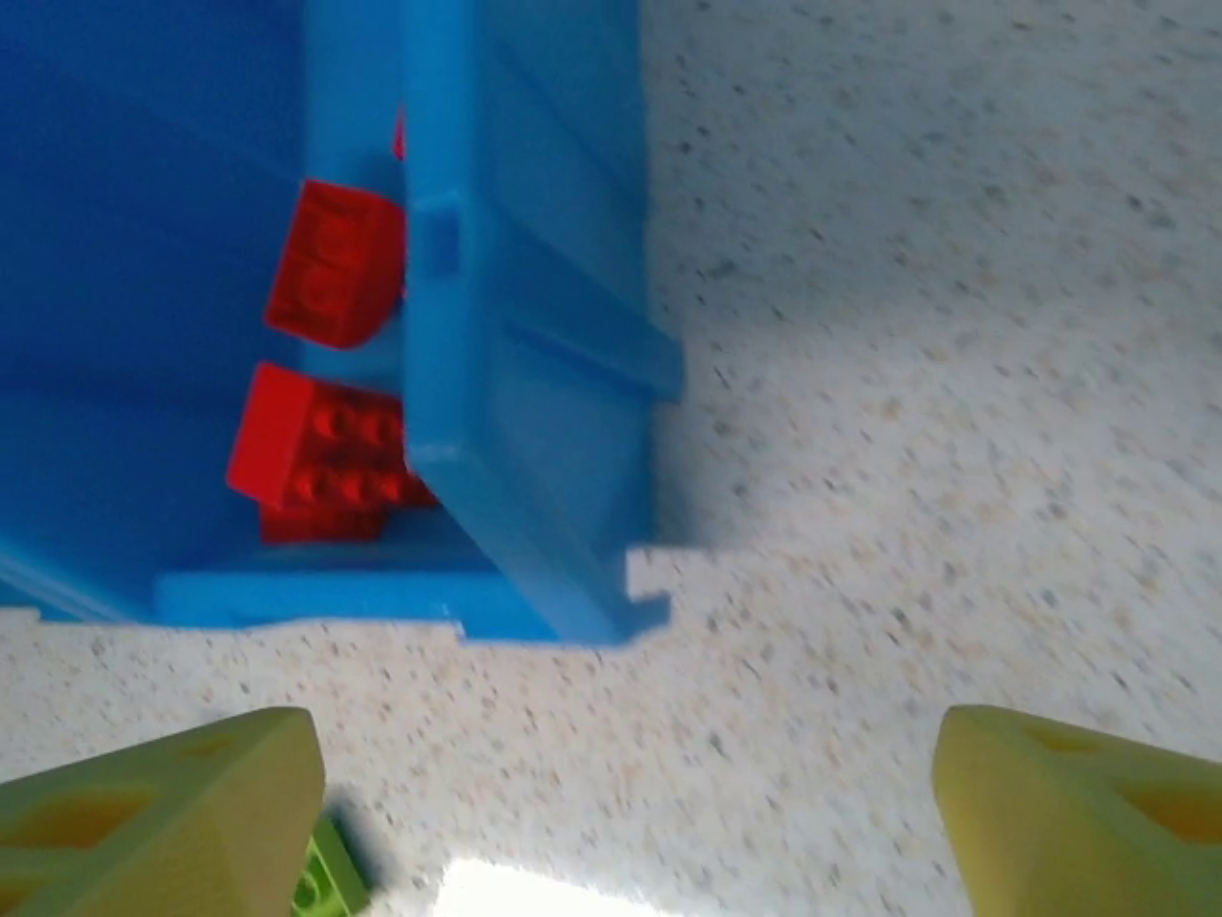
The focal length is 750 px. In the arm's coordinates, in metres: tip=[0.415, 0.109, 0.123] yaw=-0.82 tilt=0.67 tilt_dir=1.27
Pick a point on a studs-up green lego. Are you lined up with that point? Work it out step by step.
Studs-up green lego: at (333, 889)
Where the gripper would land, going straight down: (778, 639)
Offset right in the picture ≈ -0.141 m
Offset up in the picture ≈ -0.082 m
Picture right, in the arm's axes = (cos(yaw), sin(yaw)) = (cos(-0.82), sin(-0.82)) = (0.682, -0.731)
Picture up, in the arm's axes = (-sin(yaw), cos(yaw)) = (0.731, 0.682)
Move = offset right × picture right + offset up × picture up = -0.141 × (0.682, -0.731) + (-0.082) × (0.731, 0.682) = (-0.156, 0.047) m
Target = tip + move = (0.415, 0.109) + (-0.156, 0.047) = (0.259, 0.156) m
Length of the move = √((-0.156)² + 0.047²) = 0.163 m
Lined up (within 0.02 m)? 0.163 ≥ 0.02, so no
